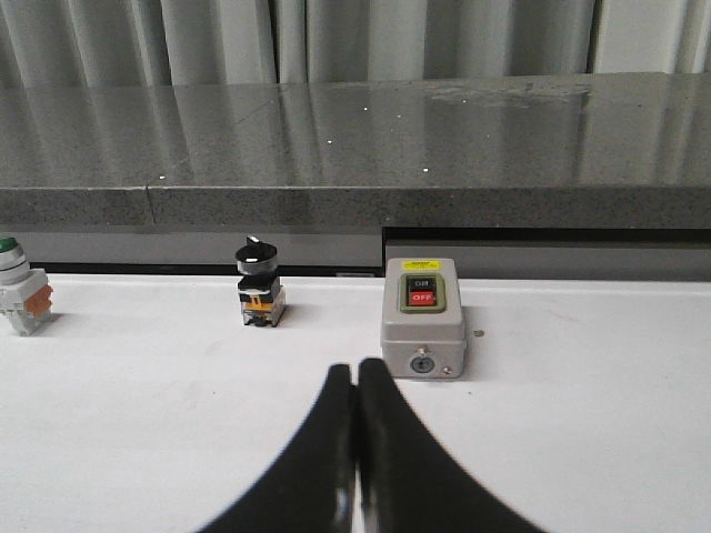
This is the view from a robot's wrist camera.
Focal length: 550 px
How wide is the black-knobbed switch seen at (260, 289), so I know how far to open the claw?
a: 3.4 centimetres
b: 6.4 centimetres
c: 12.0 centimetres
a: 3.4 centimetres
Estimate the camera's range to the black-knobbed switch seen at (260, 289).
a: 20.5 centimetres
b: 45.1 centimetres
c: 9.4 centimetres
b: 45.1 centimetres
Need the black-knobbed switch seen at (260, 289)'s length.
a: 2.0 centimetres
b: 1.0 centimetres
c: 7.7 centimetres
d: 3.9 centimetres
c: 7.7 centimetres
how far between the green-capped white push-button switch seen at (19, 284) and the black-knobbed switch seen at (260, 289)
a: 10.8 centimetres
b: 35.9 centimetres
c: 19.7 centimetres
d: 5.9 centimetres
c: 19.7 centimetres
